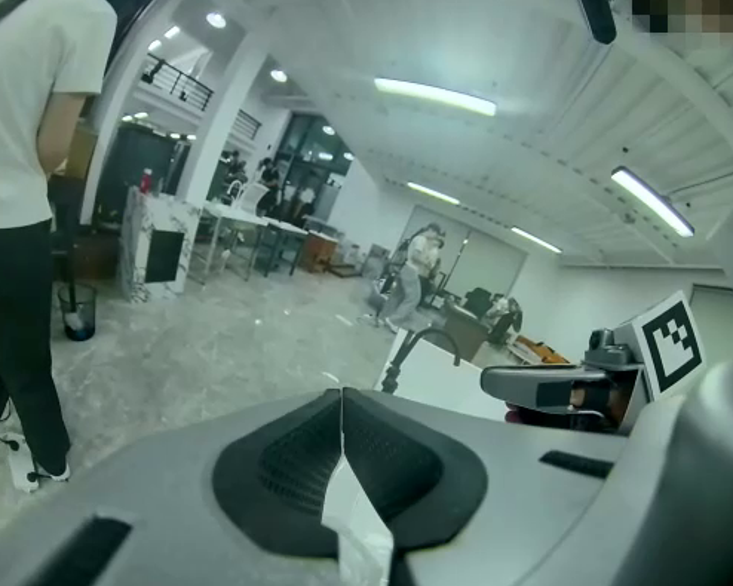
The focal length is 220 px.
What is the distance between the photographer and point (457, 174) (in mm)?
3878

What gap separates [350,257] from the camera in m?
5.415

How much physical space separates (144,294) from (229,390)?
1.073 m

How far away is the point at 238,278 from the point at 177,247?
1.164 m

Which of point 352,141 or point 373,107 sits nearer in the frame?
point 373,107

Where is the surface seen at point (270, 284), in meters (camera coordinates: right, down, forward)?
(-1.264, -0.112, 2.808)

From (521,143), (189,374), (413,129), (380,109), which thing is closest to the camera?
(189,374)

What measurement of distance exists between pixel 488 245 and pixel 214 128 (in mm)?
5304

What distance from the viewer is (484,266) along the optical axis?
4.868 m

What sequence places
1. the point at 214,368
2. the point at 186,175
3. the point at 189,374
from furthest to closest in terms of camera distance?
the point at 186,175 → the point at 214,368 → the point at 189,374

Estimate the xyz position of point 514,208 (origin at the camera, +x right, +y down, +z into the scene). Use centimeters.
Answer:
(299.1, -164.1, 401.6)

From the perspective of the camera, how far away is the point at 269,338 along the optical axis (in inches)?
67.45

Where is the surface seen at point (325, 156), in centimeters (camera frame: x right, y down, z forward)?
(-96.2, -346.6, 506.7)

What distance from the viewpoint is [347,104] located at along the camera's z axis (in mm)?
2864

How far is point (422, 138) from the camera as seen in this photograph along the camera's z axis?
3.177 meters

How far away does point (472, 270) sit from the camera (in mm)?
4957

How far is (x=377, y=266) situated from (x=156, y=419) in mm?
4988

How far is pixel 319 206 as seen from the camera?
530.5cm

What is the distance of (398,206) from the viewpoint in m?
5.062

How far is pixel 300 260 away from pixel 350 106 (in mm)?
2907

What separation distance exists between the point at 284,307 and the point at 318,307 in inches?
20.76
